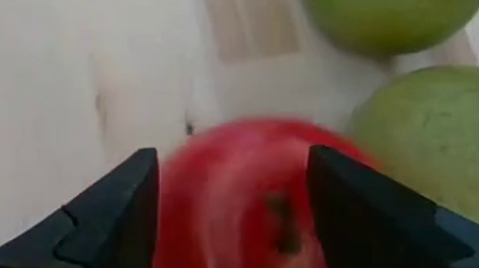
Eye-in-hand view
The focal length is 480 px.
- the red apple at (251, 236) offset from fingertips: right by 0.5 cm, then down by 1.6 cm, then back by 0.4 cm
